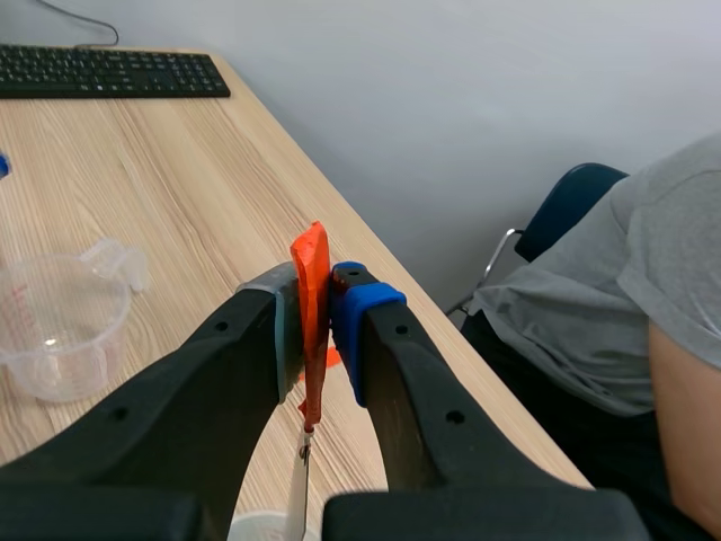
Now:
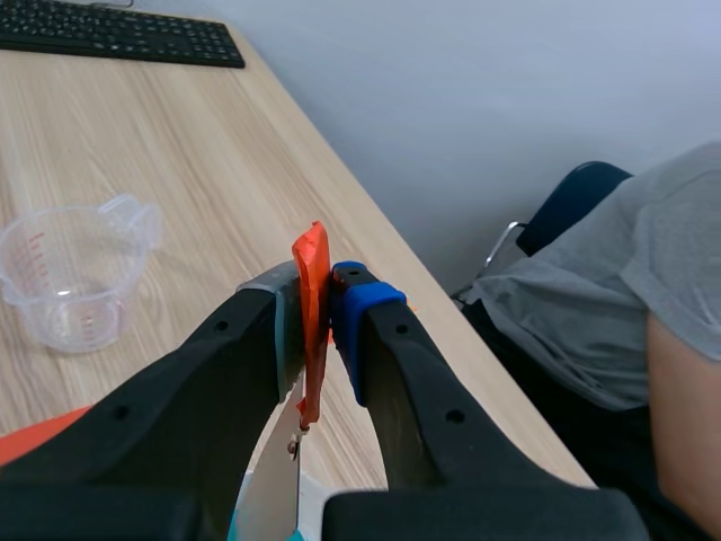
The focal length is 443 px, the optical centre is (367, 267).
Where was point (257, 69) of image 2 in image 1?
[243, 97]
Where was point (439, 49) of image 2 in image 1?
[423, 63]
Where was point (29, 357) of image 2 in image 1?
[20, 411]
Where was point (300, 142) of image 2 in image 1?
[287, 167]
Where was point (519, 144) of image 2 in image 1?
[511, 152]
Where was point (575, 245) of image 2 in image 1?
[571, 251]
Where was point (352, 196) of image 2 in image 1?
[341, 219]
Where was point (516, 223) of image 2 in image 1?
[513, 230]
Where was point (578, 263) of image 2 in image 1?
[576, 269]
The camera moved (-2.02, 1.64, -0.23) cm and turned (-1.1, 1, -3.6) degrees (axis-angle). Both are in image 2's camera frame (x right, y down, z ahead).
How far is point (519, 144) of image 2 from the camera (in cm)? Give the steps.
Match in image 1: (511, 152)
Lens distortion: small
With the camera's turn undone = (511, 152) rotated by (1.1, -1, 3.6) degrees = (510, 153)
Disparity in x = 510 - 519 = -9 px, too small to triangulate
Depth by eye ≈ 88.0 cm
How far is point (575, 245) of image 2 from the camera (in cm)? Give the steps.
Match in image 1: (571, 251)
Lens distortion: small
With the camera's turn undone = (571, 251) rotated by (1.1, -1, 3.6) degrees = (563, 255)
Disparity in x = 563 - 575 = -12 px
Pixels from centre = 563 - 367 = 196 px
Depth = (focal length · move right - pixels from centre · move ahead) / disparity = (443 · (-2.02) - 196 · (-0.23)) / (-12) = (-894.86 - (-45.08)) / (-12) = -849.78 / (-12) = 70.8 cm
